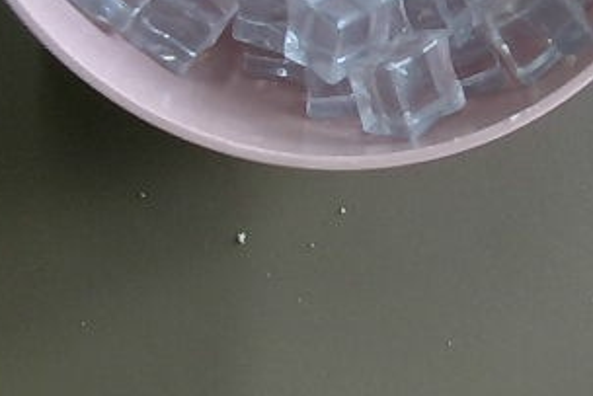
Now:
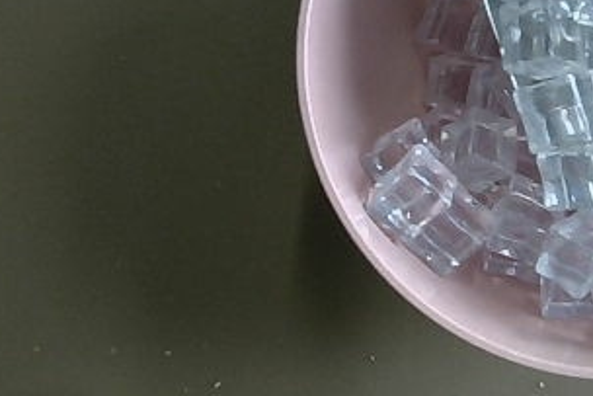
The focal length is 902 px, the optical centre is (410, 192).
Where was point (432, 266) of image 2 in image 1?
[165, 64]
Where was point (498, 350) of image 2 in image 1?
[220, 145]
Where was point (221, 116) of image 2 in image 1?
out of view
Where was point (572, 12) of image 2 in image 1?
out of view
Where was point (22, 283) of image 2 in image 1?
out of view
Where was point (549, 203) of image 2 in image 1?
out of view
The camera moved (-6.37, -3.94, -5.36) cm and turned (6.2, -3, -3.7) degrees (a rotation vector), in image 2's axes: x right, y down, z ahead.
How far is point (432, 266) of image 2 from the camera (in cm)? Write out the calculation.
In image 1: (165, 64)
Lens distortion: small
With the camera's turn undone = (165, 64) rotated by (-6.2, 3, 3.7) degrees = (223, 150)
Disparity in x = 223 − 432 = -209 px
Pixels from centre = 223 − 410 = -187 px
Depth = (focal length × move right − pixels from centre × move ahead) / disparity = (902 × (-6.37) − (-187) × (-5.36)) / (-209) = (-5745.74 − 1002.32) / (-209) = -6748.06 / (-209) = 32.3 cm
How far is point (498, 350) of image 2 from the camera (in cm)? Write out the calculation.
In image 1: (220, 145)
Lens distortion: small
With the camera's turn undone = (220, 145) rotated by (-6.2, 3, 3.7) degrees = (269, 232)
Disparity in x = 269 − 498 = -229 px
Pixels from centre = 269 − 410 = -141 px
Depth = (focal length × move right − pixels from centre × move ahead) / disparity = (902 × (-6.37) − (-141) × (-5.36)) / (-229) = (-5745.74 − 755.76) / (-229) = -6501.5 / (-229) = 28.4 cm
